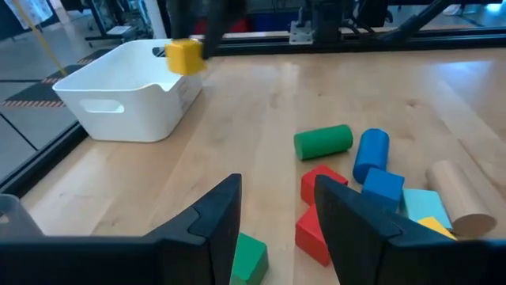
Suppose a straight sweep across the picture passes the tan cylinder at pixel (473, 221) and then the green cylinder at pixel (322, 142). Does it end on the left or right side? Left.
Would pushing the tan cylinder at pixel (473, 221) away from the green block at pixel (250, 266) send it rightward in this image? Yes.
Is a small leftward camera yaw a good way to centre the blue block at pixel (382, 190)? No.
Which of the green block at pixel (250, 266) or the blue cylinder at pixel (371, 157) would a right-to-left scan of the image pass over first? The blue cylinder.
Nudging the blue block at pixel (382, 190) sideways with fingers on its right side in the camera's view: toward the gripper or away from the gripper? Toward the gripper.
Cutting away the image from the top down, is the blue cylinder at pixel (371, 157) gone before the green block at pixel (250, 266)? Yes.
